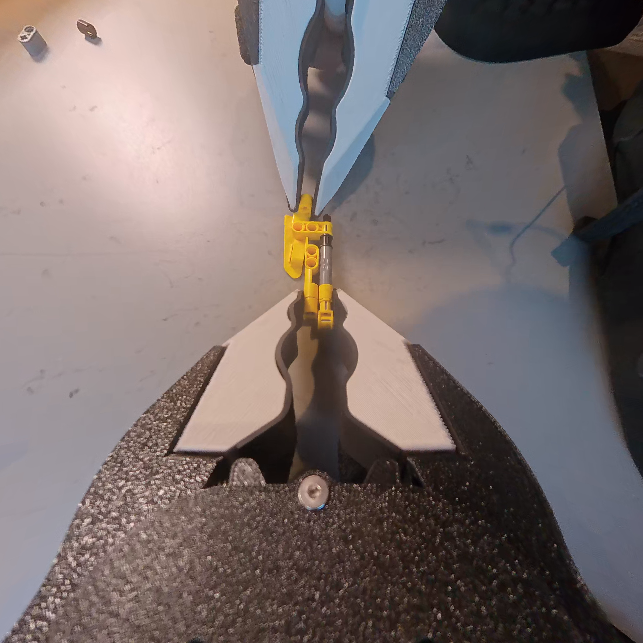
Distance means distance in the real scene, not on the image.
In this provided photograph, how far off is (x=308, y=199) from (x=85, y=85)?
0.176 meters

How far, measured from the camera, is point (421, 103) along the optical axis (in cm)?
19.8

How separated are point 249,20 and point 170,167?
0.091 metres

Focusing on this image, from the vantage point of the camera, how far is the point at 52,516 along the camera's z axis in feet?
0.401

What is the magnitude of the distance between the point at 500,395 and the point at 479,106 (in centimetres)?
20.8

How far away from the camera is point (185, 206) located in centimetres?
16.6

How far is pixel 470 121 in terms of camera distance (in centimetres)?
19.7

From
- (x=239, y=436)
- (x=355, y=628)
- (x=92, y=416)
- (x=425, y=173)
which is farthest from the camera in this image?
(x=425, y=173)

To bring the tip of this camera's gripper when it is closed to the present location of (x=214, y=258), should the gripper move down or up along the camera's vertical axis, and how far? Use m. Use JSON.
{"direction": "up", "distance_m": 0.022}

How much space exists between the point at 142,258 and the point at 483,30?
0.291 m

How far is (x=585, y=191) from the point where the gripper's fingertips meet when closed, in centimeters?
20.2

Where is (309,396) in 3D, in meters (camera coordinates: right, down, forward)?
(-0.006, 0.040, 0.143)

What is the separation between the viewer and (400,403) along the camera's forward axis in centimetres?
7.5

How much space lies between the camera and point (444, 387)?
80mm

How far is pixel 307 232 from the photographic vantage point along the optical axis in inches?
6.00

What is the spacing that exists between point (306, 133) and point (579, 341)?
0.711 ft

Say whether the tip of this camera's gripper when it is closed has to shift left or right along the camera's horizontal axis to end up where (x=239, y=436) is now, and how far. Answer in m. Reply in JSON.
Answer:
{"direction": "left", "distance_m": 0.020}

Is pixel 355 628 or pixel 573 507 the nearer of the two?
pixel 355 628

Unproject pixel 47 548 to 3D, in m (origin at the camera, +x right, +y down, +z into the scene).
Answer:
(-0.121, 0.100, 0.119)

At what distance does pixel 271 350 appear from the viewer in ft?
0.307

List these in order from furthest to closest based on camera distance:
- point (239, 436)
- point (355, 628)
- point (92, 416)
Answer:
point (92, 416) > point (239, 436) > point (355, 628)

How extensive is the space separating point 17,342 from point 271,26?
0.640 ft

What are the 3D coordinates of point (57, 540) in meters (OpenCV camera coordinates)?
(-0.118, 0.098, 0.120)

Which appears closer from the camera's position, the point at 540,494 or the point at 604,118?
the point at 540,494

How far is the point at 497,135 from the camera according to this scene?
0.195 metres

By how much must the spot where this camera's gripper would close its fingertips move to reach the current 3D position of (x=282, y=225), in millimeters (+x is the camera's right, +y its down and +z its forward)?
(-24, -45, 14)

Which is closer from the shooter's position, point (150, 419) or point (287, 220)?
point (150, 419)
